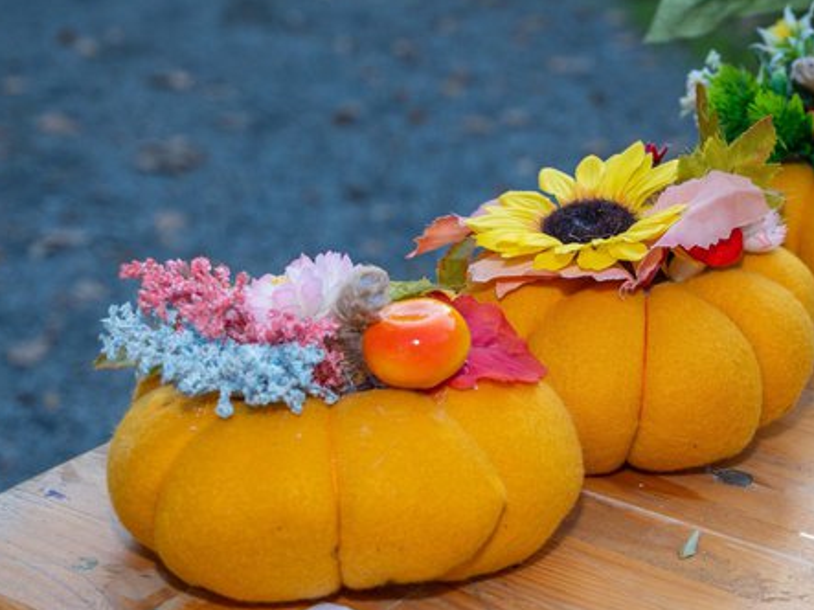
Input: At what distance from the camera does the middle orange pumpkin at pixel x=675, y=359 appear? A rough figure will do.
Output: 82 centimetres
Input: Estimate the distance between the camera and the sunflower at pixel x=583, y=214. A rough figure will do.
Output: 86 centimetres
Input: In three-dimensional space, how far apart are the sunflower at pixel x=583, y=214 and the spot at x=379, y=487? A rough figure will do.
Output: 18 centimetres
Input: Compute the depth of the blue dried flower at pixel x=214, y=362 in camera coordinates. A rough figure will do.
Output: 75 centimetres
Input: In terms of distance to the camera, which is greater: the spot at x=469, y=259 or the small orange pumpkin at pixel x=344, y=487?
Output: the spot at x=469, y=259
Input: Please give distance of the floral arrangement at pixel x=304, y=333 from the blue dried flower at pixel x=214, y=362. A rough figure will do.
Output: 3 centimetres
